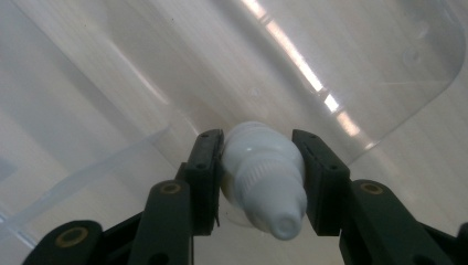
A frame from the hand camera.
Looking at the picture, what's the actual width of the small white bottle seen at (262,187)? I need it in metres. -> 0.027 metres.
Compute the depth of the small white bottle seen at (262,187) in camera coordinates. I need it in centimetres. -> 6.9 centimetres.
